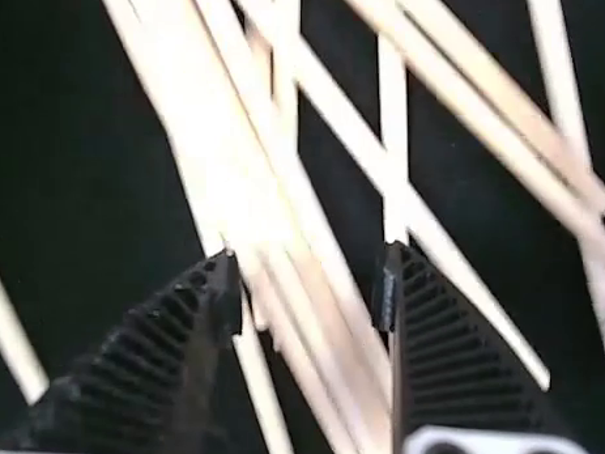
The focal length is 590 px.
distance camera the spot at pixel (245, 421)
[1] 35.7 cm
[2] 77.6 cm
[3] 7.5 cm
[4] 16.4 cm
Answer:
[4]
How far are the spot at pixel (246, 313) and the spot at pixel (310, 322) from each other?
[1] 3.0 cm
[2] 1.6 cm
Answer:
[2]
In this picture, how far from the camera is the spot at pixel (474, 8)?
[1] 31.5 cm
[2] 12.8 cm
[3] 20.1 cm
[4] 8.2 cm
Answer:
[2]
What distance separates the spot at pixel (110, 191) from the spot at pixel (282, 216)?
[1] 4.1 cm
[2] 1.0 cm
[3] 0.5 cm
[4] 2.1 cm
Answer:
[1]
